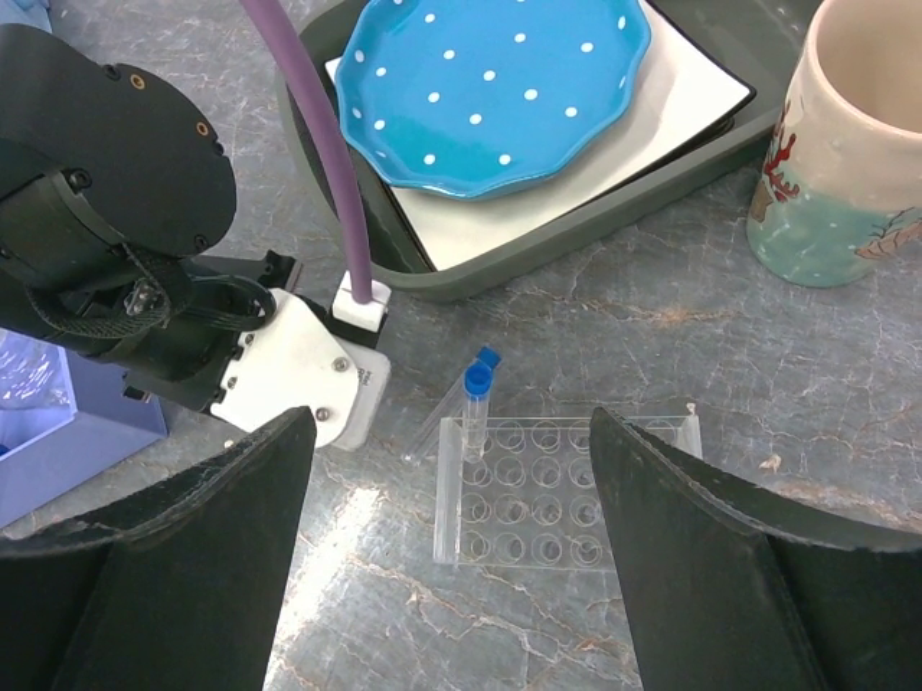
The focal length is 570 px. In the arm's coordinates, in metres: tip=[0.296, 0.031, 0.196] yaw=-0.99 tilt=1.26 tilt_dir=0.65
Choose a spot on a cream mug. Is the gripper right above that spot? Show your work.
Cream mug: at (837, 202)
Going straight down, the gripper lands at: (521, 505)
Gap right in the image ≈ 0.153 m
Gap up in the image ≈ 0.113 m
Image right, in the arm's axes = (cos(yaw), sin(yaw)) = (cos(-0.99), sin(-0.99)) = (0.549, -0.836)
Image up, in the arm's axes = (-sin(yaw), cos(yaw)) = (0.836, 0.549)
Move = gap right × image right + gap up × image up = 0.153 × (0.549, -0.836) + 0.113 × (0.836, 0.549) = (0.178, -0.066) m
New position = tip + move = (0.296, 0.031) + (0.178, -0.066) = (0.474, -0.035) m
Length of the move = √(0.178² + (-0.066)²) = 0.190 m
Lined up (within 0.02 m)? 0.190 ≥ 0.02, so no
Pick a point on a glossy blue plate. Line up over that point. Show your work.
Glossy blue plate: at (471, 100)
Going straight down, the gripper lands at: (521, 505)
Gap right in the image ≈ -0.014 m
Gap up in the image ≈ 0.245 m
Image right, in the arm's axes = (cos(yaw), sin(yaw)) = (cos(-0.99), sin(-0.99)) = (0.549, -0.836)
Image up, in the arm's axes = (-sin(yaw), cos(yaw)) = (0.836, 0.549)
Move = gap right × image right + gap up × image up = -0.014 × (0.549, -0.836) + 0.245 × (0.836, 0.549) = (0.197, 0.146) m
New position = tip + move = (0.296, 0.031) + (0.197, 0.146) = (0.493, 0.177) m
Length of the move = √(0.197² + 0.146²) = 0.245 m
Lined up already (within 0.02 m)? 0.245 ≥ 0.02, so no
